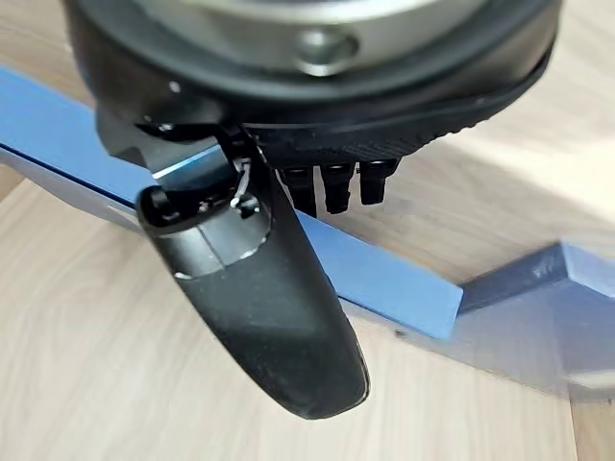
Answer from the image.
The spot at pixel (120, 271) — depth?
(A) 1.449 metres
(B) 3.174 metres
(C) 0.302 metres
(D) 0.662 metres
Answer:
C
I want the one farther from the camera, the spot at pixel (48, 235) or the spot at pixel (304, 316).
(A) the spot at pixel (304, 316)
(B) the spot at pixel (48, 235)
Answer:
B
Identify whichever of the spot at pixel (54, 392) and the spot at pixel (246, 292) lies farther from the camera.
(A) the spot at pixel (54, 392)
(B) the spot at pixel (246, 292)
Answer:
A
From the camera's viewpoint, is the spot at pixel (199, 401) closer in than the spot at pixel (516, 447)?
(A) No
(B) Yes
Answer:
B
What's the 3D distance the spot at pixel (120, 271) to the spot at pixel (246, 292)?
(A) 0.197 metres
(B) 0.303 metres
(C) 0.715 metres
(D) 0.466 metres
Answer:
B
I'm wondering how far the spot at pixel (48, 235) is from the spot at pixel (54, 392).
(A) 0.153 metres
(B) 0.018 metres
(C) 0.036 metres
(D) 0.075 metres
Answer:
A
